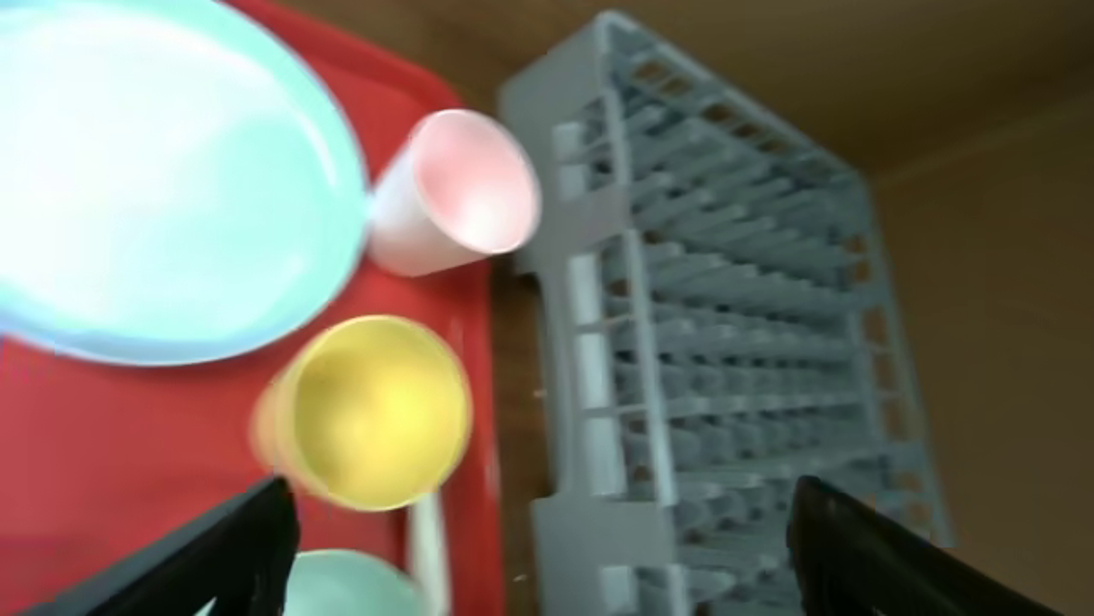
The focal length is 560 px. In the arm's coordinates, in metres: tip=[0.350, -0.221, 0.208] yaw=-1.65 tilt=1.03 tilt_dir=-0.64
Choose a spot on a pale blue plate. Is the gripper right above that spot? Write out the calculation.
Pale blue plate: pixel (183, 202)
Where the gripper would land: (227, 507)
Error right in the image ~ -0.045 m
Error up in the image ~ 0.136 m
Image right, in the arm's axes = (cos(yaw), sin(yaw)) = (cos(-1.65), sin(-1.65)) = (-0.079, -0.997)
Image up, in the arm's axes = (-sin(yaw), cos(yaw)) = (0.997, -0.079)
Move = error right * image right + error up * image up = -0.045 * (-0.079, -0.997) + 0.136 * (0.997, -0.079) = (0.139, 0.034) m
Target = tip + move = (0.350, -0.221) + (0.139, 0.034) = (0.489, -0.187) m
Distance to move = sqrt(0.139**2 + 0.034**2) = 0.143 m
Lined up (within 0.02 m)? 0.143 >= 0.02, so no
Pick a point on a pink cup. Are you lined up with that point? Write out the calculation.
Pink cup: pixel (457, 189)
Where the gripper would land: (227, 507)
Error right in the image ~ 0.065 m
Error up in the image ~ 0.161 m
Image right, in the arm's axes = (cos(yaw), sin(yaw)) = (cos(-1.65), sin(-1.65)) = (-0.079, -0.997)
Image up, in the arm's axes = (-sin(yaw), cos(yaw)) = (0.997, -0.079)
Move = error right * image right + error up * image up = 0.065 * (-0.079, -0.997) + 0.161 * (0.997, -0.079) = (0.155, -0.078) m
Target = tip + move = (0.350, -0.221) + (0.155, -0.078) = (0.505, -0.299) m
Distance to move = sqrt(0.155**2 + (-0.078)**2) = 0.174 m
Lined up (within 0.02 m)? 0.174 >= 0.02, so no
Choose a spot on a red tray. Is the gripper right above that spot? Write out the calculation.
Red tray: pixel (123, 452)
Where the gripper would land: (227, 507)
Error right in the image ~ -0.043 m
Error up in the image ~ 0.021 m
Image right, in the arm's axes = (cos(yaw), sin(yaw)) = (cos(-1.65), sin(-1.65)) = (-0.079, -0.997)
Image up, in the arm's axes = (-sin(yaw), cos(yaw)) = (0.997, -0.079)
Move = error right * image right + error up * image up = -0.043 * (-0.079, -0.997) + 0.021 * (0.997, -0.079) = (0.024, 0.041) m
Target = tip + move = (0.350, -0.221) + (0.024, 0.041) = (0.374, -0.180) m
Distance to move = sqrt(0.024**2 + 0.041**2) = 0.048 m
Lined up (within 0.02 m)? 0.048 >= 0.02, so no
